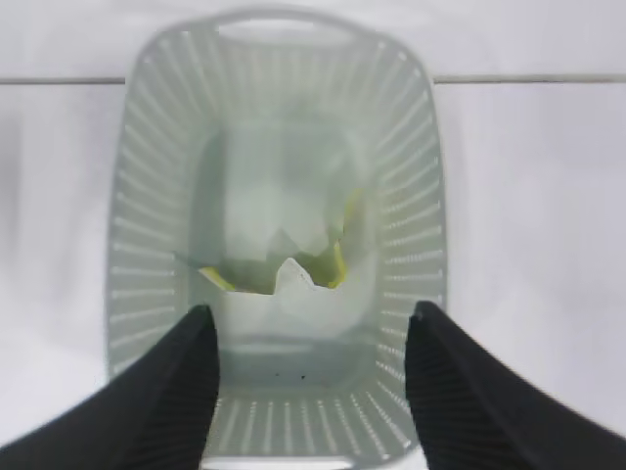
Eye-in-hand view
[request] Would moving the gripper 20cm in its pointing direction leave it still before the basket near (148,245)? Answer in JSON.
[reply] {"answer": false}
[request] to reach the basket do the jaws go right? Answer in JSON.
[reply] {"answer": false}
